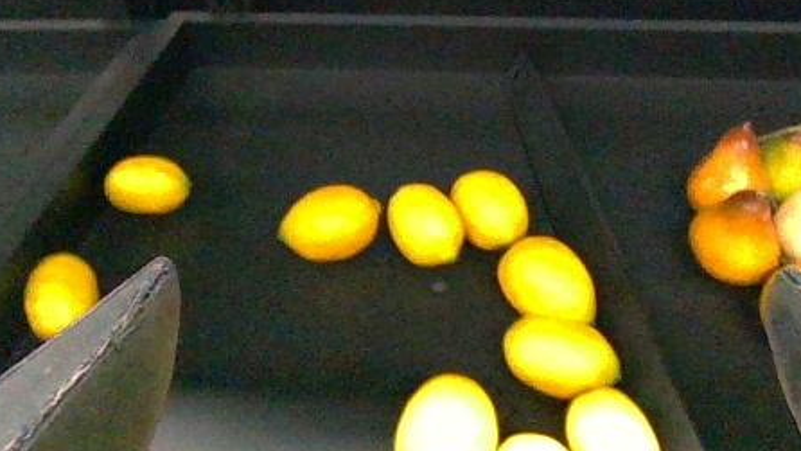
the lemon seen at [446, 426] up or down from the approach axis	down
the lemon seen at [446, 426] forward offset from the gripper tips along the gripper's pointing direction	0.221 meters
